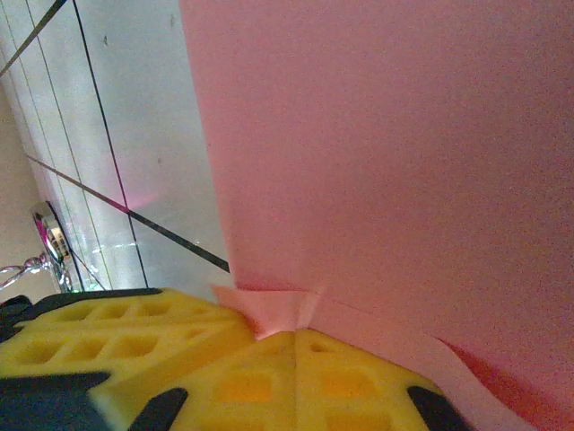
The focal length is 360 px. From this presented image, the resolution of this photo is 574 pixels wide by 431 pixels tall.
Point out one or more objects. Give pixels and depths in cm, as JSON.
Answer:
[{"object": "paper", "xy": [404, 135], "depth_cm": 5.5}]

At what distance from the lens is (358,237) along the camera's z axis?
68mm

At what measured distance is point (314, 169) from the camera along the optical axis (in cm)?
7.2

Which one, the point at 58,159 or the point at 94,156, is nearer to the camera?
the point at 94,156

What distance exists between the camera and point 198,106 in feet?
0.323

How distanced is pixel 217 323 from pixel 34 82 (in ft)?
0.954

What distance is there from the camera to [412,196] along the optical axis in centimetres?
5.7

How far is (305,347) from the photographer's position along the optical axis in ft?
0.259

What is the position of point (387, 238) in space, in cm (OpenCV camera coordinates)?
(1.8, 0.3, 6.3)

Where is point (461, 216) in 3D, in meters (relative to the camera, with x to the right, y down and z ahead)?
(0.026, 0.000, 0.052)

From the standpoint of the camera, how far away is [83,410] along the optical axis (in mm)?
71

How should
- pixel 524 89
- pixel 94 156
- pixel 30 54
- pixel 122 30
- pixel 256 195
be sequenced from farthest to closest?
pixel 30 54 → pixel 94 156 → pixel 122 30 → pixel 256 195 → pixel 524 89

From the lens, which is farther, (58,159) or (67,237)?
(67,237)

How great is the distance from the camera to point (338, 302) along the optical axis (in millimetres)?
78

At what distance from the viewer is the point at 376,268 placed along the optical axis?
0.067 m

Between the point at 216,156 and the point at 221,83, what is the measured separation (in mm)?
20

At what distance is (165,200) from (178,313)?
5.3 cm

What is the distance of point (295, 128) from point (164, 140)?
0.068 meters
